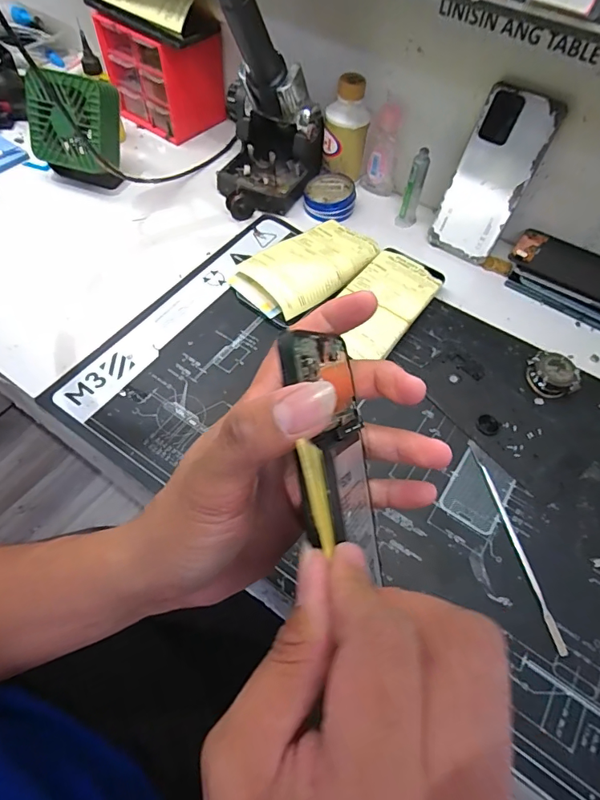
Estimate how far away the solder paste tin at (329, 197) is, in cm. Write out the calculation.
Opposite edges: (303, 197), (356, 197)
True size ≈ 6.6 cm
Apparent size = 356 - 303 = 53 px
Focal length ≈ 460 px
Distance from the camera = focal length * true size / apparent size = 460 * 6.6 / 53 = 57.3 cm
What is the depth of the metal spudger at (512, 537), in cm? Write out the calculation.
Opposite edges: (470, 441), (565, 658)
True size ≈ 18.8 cm
Apparent size = sqrt((565 - 470)^2 + (658 - 441)^2) = 237 px
Distance from the camera = focal length * true size / apparent size = 460 * 18.8 / 237 = 36.5 cm
